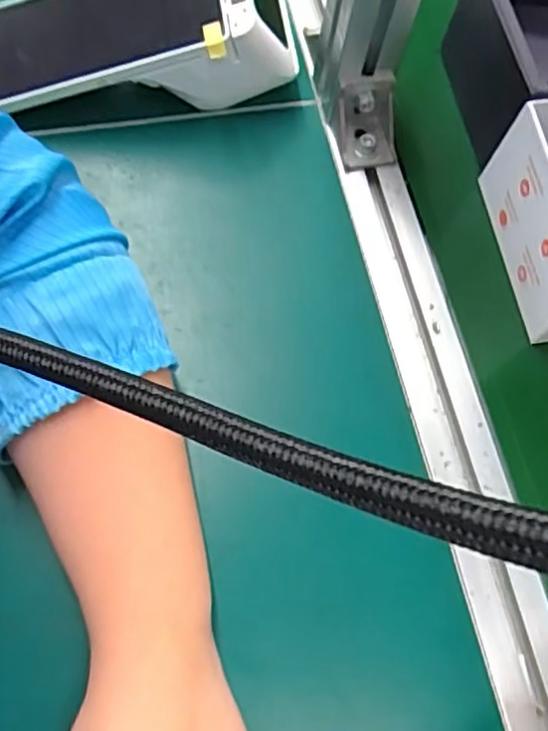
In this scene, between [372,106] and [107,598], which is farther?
[372,106]

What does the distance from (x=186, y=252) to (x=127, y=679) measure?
0.743 feet

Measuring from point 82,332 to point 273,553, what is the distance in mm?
149

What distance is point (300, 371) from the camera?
373mm

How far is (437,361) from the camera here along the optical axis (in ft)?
1.268

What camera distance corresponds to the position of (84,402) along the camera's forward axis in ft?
0.947

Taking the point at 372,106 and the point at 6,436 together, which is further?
the point at 372,106

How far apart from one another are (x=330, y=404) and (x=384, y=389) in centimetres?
3.2

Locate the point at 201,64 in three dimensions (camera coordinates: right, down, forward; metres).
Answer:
(-0.042, -0.174, 0.380)

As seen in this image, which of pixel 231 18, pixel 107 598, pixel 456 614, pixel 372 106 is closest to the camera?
pixel 107 598

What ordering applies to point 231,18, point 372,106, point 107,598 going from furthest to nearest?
point 372,106 > point 231,18 > point 107,598

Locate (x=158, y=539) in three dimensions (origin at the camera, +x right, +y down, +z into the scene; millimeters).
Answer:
(-51, 77, 295)

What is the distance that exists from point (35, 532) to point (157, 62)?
26.7 centimetres

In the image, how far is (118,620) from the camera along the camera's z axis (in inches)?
10.90

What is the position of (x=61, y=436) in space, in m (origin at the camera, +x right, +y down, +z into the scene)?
(-0.092, 0.030, 0.288)

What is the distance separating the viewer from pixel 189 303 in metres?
0.380

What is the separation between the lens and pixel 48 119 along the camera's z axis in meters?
0.412

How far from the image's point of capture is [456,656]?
1.088 ft

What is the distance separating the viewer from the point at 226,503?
0.346 m

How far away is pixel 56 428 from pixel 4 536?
81mm

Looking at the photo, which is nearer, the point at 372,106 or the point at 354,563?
the point at 354,563

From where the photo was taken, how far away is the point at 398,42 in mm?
386

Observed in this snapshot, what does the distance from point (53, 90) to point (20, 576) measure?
0.276 m
